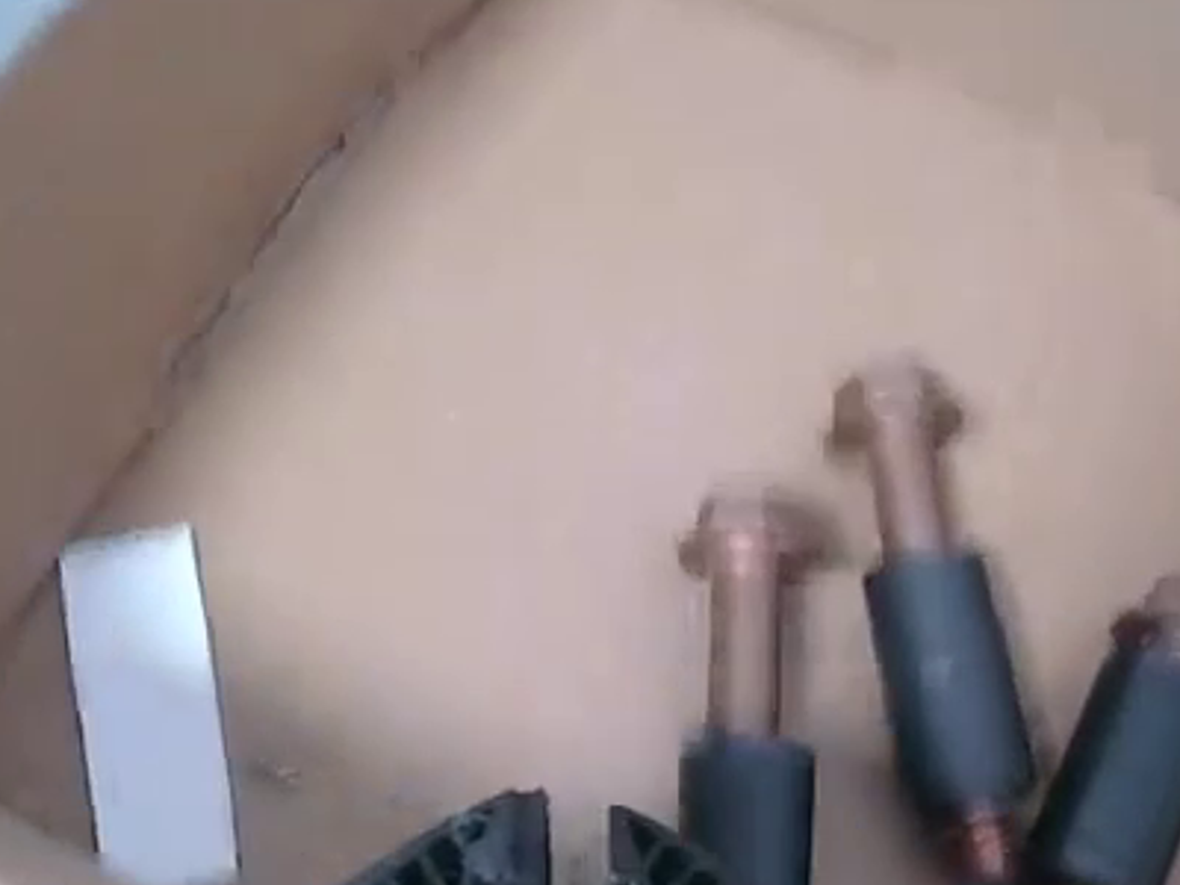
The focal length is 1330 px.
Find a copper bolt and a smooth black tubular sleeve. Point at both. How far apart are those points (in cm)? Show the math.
Copper bolt: pixel (753, 541), depth ~ 19.0 cm
Smooth black tubular sleeve: pixel (948, 682), depth ~ 17.8 cm
Gap in the image plane ~ 3.2 cm
Depth gap = 19.0 - 17.8 = 1.2 cm
Total distance = sqrt(gap in the image plane**2 + depth gap**2) = sqrt(3.2**2 + 1.2**2) = 3.4 cm
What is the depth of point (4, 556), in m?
0.17
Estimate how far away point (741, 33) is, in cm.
22.8
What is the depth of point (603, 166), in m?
0.22
